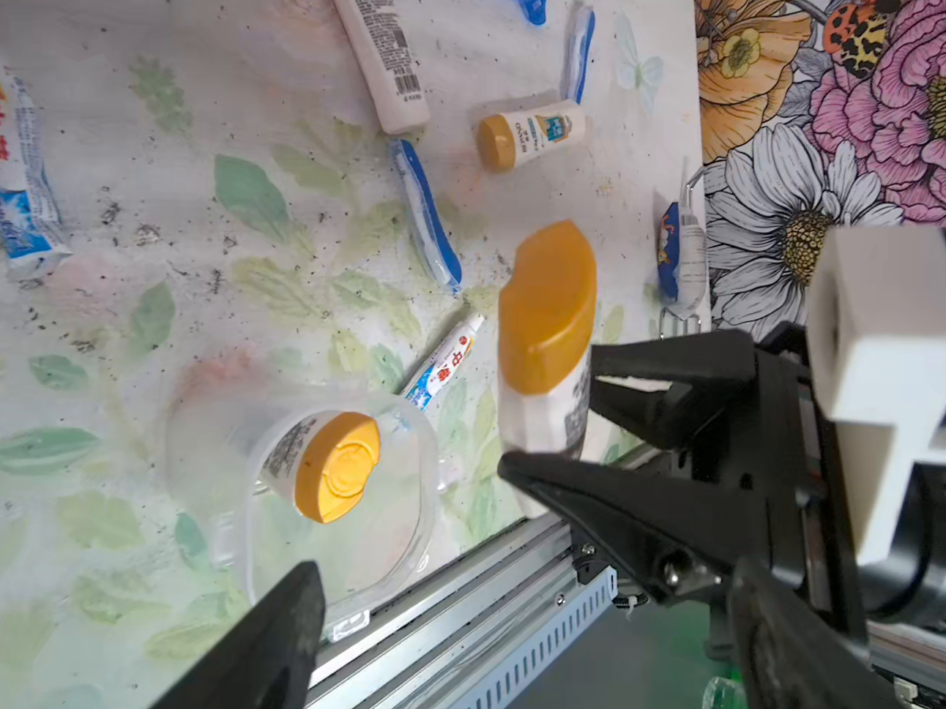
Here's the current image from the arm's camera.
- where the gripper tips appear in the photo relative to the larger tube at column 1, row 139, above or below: below
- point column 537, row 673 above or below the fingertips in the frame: below
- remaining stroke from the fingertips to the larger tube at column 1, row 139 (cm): 14.7
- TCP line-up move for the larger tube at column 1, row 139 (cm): left: 21.7, then up: 5.7
